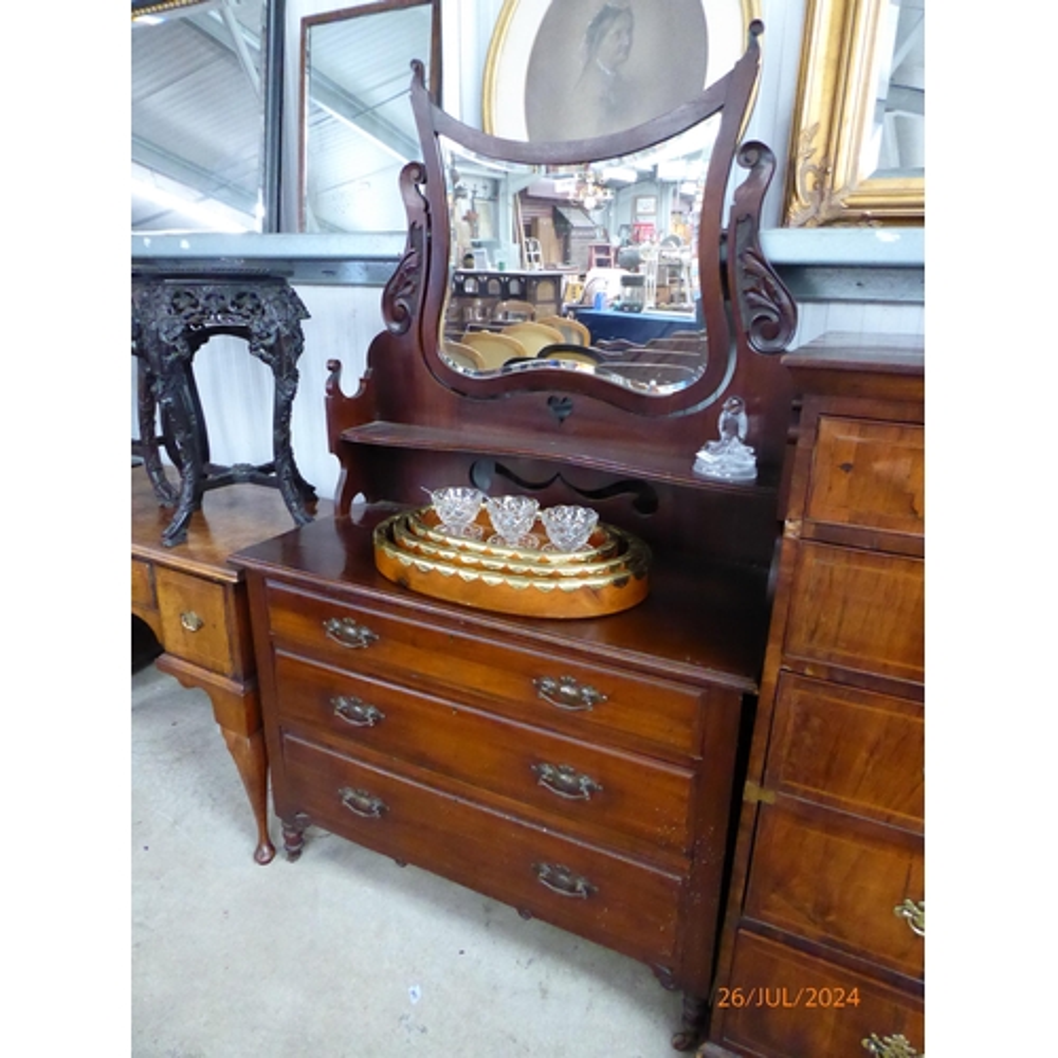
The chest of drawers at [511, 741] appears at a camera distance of 1.46 meters.
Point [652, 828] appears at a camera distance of 1.38 meters.
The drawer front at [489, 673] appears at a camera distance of 1.43 meters.
